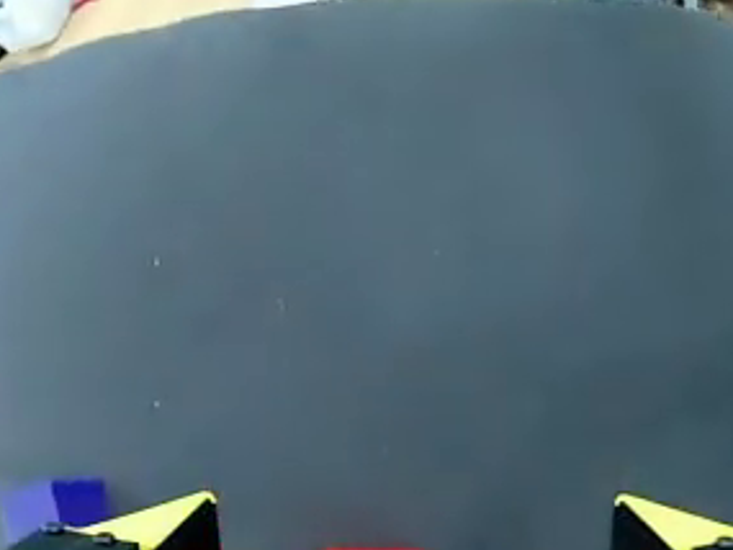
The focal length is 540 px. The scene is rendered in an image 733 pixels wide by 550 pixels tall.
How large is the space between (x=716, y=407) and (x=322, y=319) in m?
0.137

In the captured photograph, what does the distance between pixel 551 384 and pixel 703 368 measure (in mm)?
54

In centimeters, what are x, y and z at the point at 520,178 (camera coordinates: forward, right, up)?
(18.4, 5.4, 3.5)

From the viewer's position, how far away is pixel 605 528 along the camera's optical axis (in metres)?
0.145

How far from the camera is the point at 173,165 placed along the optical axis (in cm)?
21.1

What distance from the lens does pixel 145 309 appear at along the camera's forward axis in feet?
0.635

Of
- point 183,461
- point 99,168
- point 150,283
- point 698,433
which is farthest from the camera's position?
point 99,168

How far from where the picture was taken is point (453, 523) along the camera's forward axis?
0.504ft

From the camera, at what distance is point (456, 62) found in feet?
0.669

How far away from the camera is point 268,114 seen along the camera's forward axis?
0.691 ft

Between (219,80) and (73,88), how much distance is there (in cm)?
9.2

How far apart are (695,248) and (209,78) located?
209mm

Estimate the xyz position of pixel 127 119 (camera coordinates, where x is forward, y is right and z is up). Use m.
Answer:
(0.225, -0.111, 0.072)

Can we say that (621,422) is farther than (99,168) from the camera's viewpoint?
No

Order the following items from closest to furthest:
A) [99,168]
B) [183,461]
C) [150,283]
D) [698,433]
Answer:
[698,433]
[183,461]
[150,283]
[99,168]

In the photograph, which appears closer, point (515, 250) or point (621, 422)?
point (621, 422)

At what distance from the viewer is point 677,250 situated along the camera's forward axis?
0.548 feet

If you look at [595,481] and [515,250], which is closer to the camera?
[595,481]

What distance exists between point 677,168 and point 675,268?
0.041m

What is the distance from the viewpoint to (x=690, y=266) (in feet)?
0.540

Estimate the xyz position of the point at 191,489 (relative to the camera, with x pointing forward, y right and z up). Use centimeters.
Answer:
(17.0, -6.2, -7.3)

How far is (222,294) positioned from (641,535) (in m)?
0.154

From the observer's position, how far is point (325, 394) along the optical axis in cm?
17.3
